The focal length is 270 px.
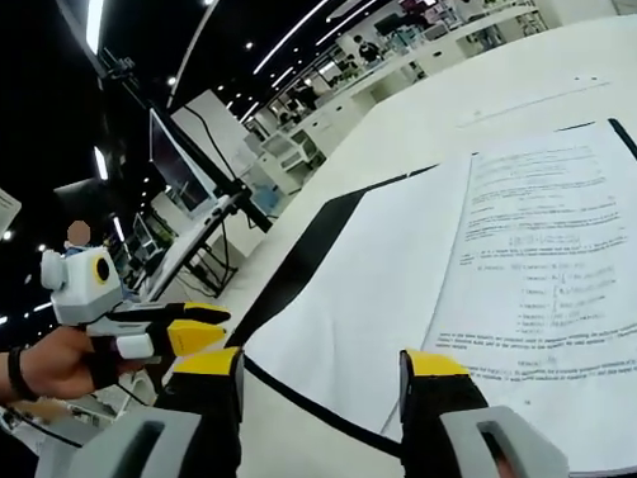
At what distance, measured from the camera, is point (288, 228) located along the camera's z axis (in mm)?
542

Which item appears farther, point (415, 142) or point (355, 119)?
point (355, 119)

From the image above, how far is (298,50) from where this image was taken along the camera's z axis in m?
4.625

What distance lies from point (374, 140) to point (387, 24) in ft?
17.623

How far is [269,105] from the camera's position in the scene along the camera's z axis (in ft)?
16.185

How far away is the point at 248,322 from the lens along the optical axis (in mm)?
361

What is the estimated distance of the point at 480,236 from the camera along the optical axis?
18.4 cm

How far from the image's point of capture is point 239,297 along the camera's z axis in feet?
1.484

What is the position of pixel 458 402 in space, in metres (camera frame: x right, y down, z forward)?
(0.044, 0.051, 0.064)

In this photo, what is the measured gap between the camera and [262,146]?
3.324 metres

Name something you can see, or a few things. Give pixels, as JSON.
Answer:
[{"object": "printed page", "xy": [560, 271]}]

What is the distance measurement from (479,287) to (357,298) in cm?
11.3

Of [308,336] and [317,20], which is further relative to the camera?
[317,20]

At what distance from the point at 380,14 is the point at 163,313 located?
21.060 ft

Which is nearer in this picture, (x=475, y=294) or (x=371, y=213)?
(x=475, y=294)

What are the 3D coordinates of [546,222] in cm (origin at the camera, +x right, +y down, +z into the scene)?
(16.4, -1.2, 14.1)

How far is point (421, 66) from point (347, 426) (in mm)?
2416

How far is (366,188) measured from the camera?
1.410 ft
